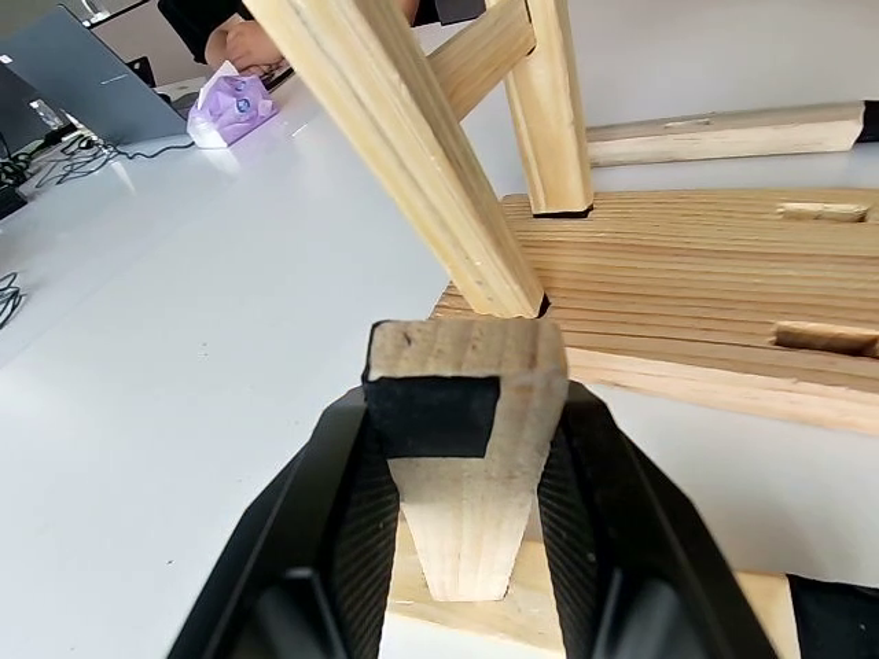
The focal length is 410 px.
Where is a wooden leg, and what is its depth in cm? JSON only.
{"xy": [355, 51], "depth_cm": 11.8}
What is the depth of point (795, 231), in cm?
20.8
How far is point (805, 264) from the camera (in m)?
0.19
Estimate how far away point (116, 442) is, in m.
0.28
